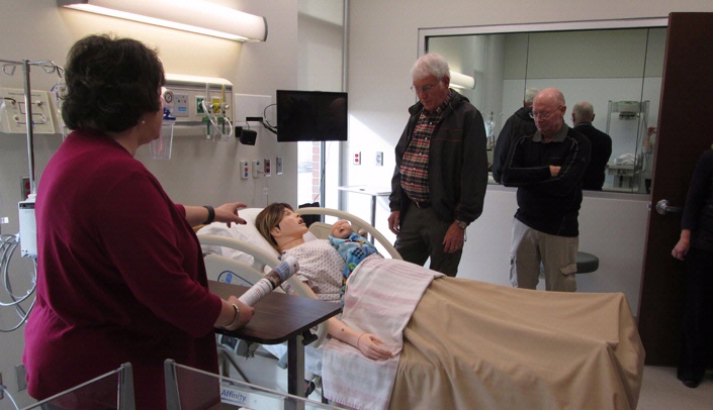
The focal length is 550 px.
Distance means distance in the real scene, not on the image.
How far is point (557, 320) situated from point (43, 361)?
1596 mm

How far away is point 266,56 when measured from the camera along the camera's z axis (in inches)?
137

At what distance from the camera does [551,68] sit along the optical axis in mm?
4277

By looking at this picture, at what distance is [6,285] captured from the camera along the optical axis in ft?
6.81

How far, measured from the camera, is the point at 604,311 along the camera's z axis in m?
2.00

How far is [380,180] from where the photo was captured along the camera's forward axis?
4883 mm

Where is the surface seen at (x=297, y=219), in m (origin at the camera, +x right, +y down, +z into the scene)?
(-0.28, 0.07, 2.62)

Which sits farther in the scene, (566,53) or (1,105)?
(566,53)

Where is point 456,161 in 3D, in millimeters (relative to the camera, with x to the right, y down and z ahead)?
(504, -222, 2787)

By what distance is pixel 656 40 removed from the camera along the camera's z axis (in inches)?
154

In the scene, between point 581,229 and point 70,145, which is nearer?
point 70,145

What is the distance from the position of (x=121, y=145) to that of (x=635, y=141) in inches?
151

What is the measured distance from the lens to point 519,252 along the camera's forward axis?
3199mm

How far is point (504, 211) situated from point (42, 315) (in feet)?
12.0

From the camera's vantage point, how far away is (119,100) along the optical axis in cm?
116

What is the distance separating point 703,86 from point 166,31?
2784 mm

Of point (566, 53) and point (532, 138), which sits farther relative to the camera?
point (566, 53)

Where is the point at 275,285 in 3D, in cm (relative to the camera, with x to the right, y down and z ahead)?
(-22, 22, 153)

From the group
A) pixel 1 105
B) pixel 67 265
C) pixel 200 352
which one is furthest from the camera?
pixel 1 105

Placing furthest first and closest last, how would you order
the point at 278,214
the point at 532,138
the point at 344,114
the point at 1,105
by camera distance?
the point at 344,114, the point at 532,138, the point at 278,214, the point at 1,105

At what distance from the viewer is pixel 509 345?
1812 millimetres

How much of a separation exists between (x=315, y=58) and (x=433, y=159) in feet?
6.84

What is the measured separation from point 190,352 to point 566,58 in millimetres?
3787
